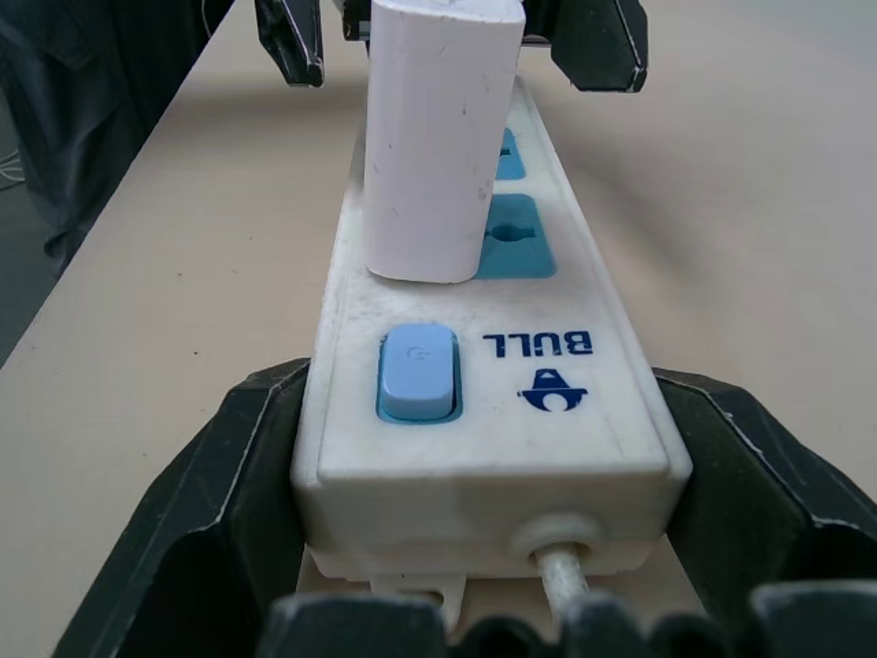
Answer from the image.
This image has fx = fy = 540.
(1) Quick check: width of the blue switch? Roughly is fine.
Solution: 12 millimetres
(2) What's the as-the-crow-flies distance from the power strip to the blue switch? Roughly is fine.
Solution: 11 millimetres
